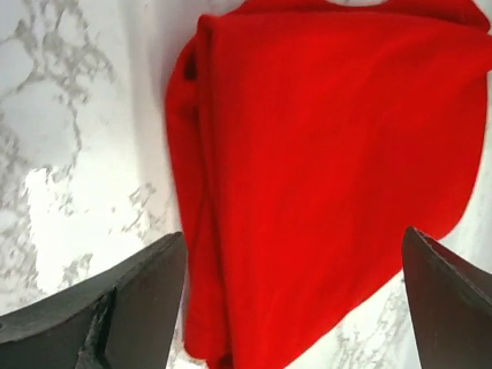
(1) How far is the red fabric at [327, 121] from the end of the gripper fingers? Round it.
Solution: ~4 inches
